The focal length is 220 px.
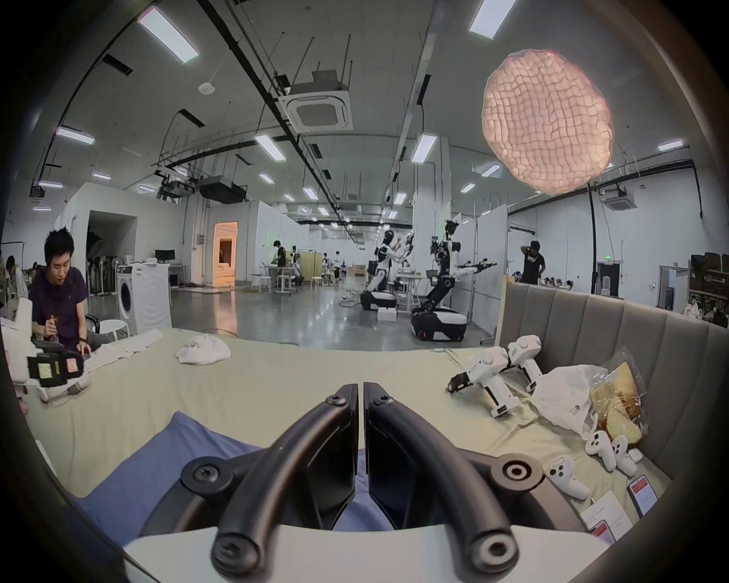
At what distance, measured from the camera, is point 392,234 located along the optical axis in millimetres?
4289

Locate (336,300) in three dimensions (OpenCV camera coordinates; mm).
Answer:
(-674, 205, 5038)

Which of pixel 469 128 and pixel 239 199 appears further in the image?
pixel 239 199

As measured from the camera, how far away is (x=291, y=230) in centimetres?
720.7

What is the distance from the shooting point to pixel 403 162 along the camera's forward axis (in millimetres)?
6033

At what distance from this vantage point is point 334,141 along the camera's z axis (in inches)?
223.11

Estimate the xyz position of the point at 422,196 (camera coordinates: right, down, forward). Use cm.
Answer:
(166.4, -276.2, 568.4)

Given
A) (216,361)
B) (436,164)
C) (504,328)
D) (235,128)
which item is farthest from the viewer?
(436,164)

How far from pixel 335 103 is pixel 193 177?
19.713ft

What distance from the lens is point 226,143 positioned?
14.635 feet

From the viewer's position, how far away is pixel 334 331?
9.430 ft

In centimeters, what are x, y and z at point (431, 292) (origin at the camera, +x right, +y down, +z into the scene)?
(86.4, 0.0, 270.0)

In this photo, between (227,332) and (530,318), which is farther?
(227,332)

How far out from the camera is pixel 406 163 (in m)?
6.014

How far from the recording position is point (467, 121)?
13.106 ft

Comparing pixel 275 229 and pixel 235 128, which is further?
pixel 275 229

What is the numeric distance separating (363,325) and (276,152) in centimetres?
420.7

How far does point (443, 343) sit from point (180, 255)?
798.7 cm

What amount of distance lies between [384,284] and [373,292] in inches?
12.50

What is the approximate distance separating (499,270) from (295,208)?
7208 millimetres

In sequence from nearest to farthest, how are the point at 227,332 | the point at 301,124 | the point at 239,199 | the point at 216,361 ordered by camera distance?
the point at 216,361
the point at 227,332
the point at 301,124
the point at 239,199

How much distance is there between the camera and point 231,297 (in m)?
4.695

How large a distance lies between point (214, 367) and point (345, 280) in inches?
248.90
